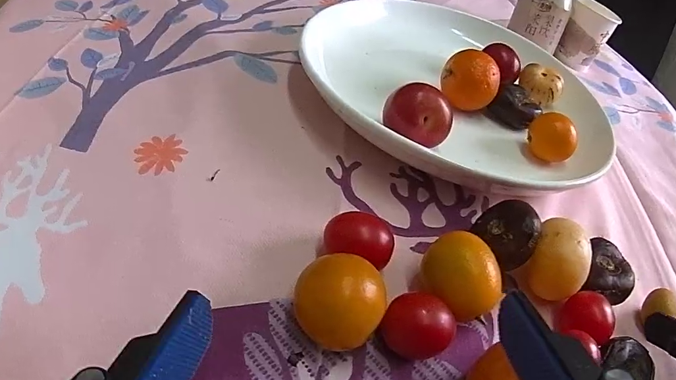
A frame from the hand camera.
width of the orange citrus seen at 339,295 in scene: 4 cm
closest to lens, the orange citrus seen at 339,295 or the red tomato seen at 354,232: the orange citrus
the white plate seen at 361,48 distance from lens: 33 cm
